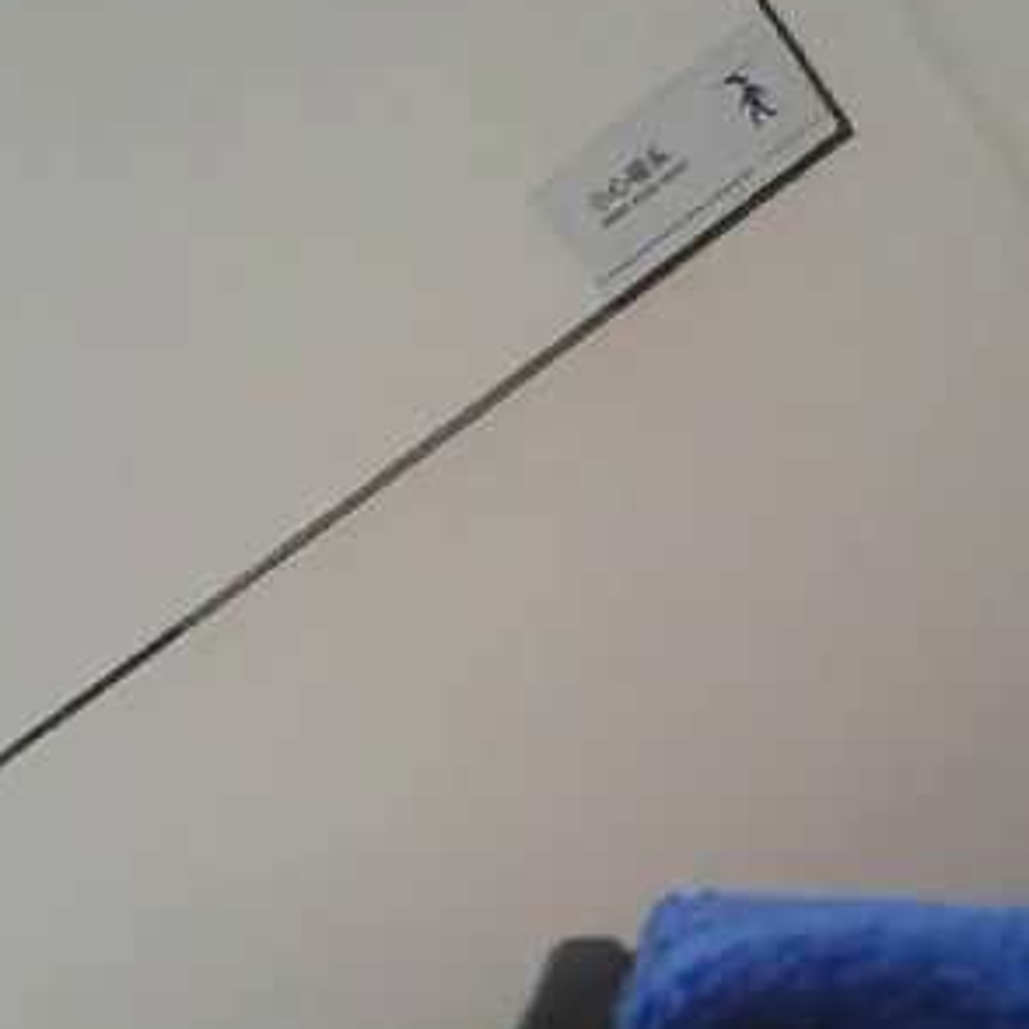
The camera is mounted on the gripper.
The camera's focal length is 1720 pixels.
Can I get the width of the small white sign at pixel [743, 120]?
The span of the small white sign at pixel [743, 120] from edge to edge is 7.0 cm.
Let me know the length of the small white sign at pixel [743, 120].
The estimated length of the small white sign at pixel [743, 120] is 14.8 cm.
